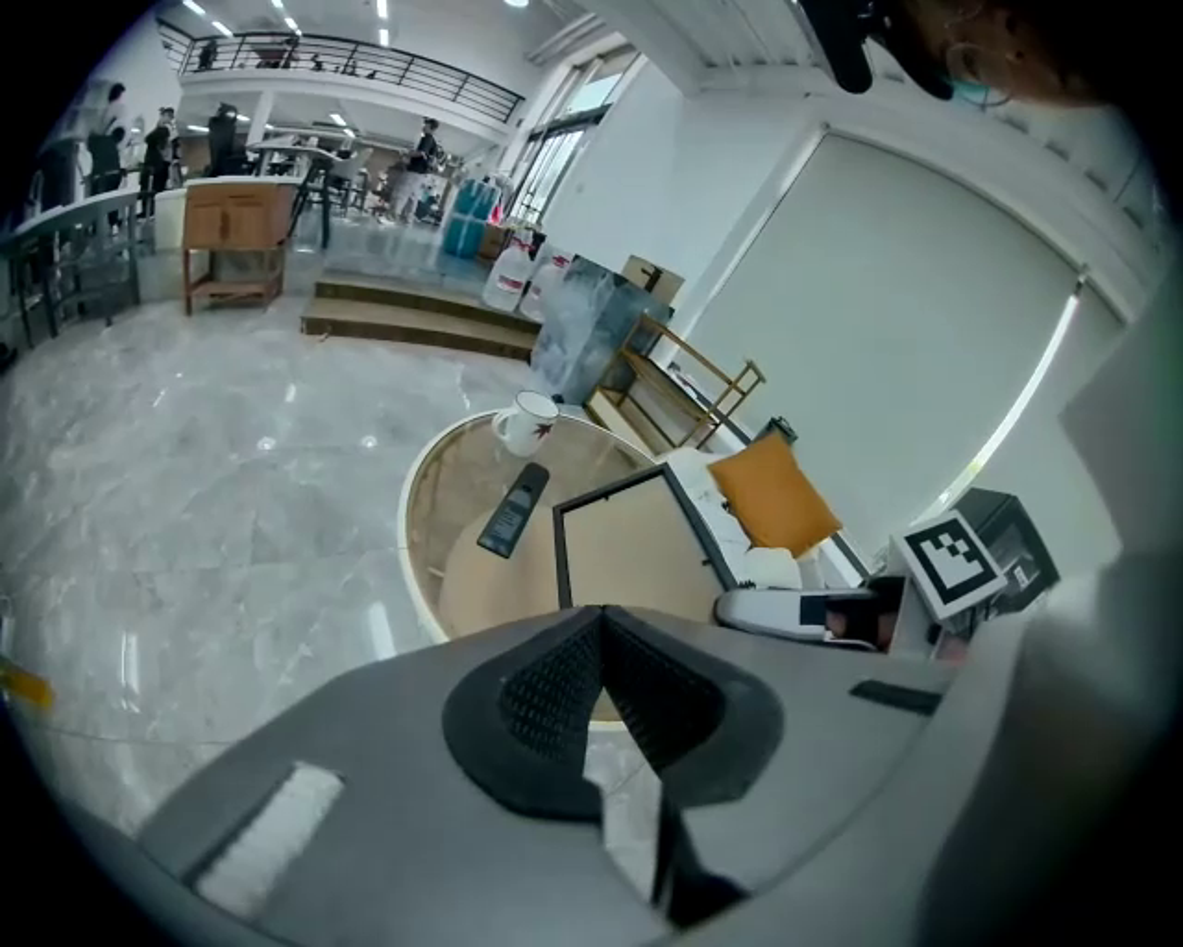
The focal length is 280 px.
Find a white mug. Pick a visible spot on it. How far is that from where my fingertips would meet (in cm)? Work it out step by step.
Where the fingertips would meet: pixel (616, 598), depth: about 11.0 cm
White mug: pixel (524, 426), depth: about 43.4 cm
Ahead = object depth - fingertip depth = 43.4 - 11.0 = 32.4 cm
Right of the fingertips: about -12.4 cm
Down from the fingertips: about -12.3 cm
Distance = sqrt(ahead^2 + right^2 + down^2) = sqrt(32.4^2 + (-12.4)^2 + (-12.3)^2) = 36.8 cm
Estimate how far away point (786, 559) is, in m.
0.950
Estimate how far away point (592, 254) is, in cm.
212.4
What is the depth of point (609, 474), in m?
0.735
